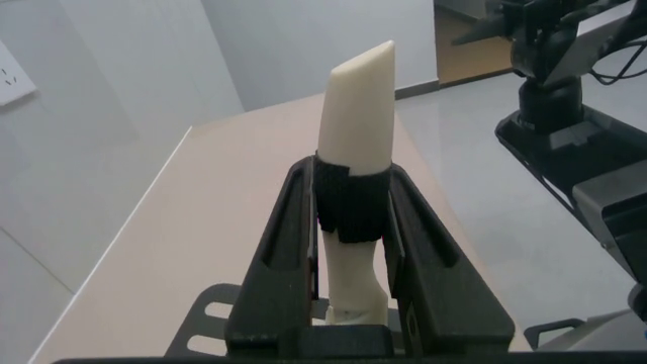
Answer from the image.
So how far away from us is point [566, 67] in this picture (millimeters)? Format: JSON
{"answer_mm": 471}

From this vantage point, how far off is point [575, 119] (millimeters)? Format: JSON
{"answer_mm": 513}

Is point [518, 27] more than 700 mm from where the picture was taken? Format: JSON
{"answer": false}

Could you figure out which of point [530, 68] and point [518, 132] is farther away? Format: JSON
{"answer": "point [518, 132]"}

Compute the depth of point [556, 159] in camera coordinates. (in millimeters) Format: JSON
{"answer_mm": 492}

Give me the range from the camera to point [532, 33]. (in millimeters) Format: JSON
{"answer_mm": 452}

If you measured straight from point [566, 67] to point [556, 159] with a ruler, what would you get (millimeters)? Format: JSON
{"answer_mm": 132}

